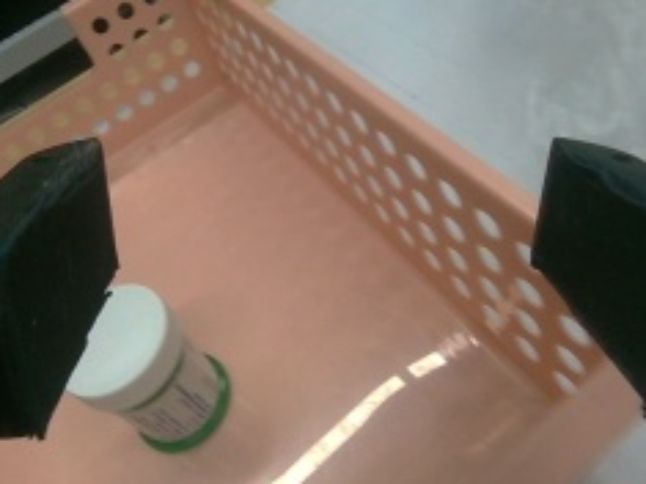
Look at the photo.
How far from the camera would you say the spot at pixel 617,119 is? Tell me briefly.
The spot at pixel 617,119 appears at a camera distance of 25.7 cm.
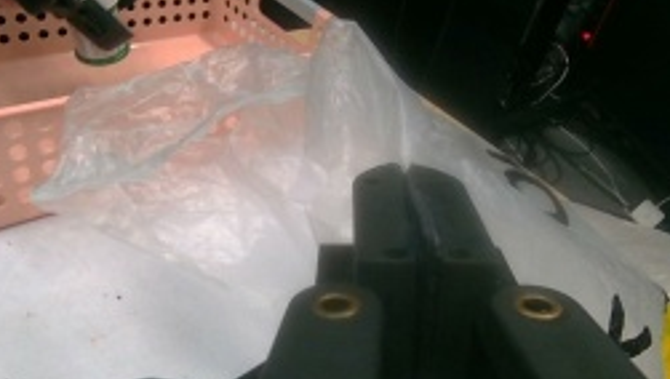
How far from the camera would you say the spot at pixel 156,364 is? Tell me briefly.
The spot at pixel 156,364 appears at a camera distance of 29.4 cm.
